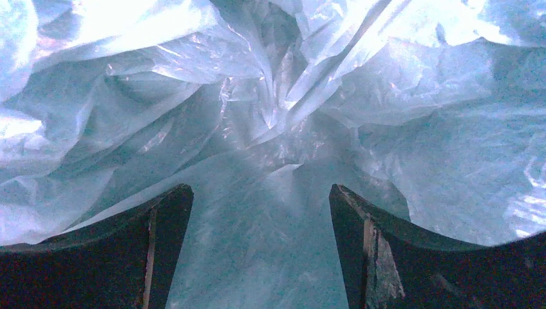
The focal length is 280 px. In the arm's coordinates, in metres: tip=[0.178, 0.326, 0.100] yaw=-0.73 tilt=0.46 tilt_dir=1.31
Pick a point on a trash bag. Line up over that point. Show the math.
Trash bag: pixel (222, 61)
Where the gripper would land: (274, 156)
Offset right in the picture: about -0.008 m
Offset up in the picture: about 0.068 m
Picture right, in the arm's axes = (cos(yaw), sin(yaw)) = (cos(-0.73), sin(-0.73)) = (0.745, -0.667)
Picture up, in the arm's axes = (-sin(yaw), cos(yaw)) = (0.667, 0.745)
Move = offset right * picture right + offset up * picture up = -0.008 * (0.745, -0.667) + 0.068 * (0.667, 0.745) = (0.039, 0.056) m
Goal = tip + move = (0.178, 0.326) + (0.039, 0.056) = (0.217, 0.382) m
Distance to move = sqrt(0.039^2 + 0.056^2) = 0.068 m
Lined up before the move (within 0.02 m)? 0.068 >= 0.02, so no
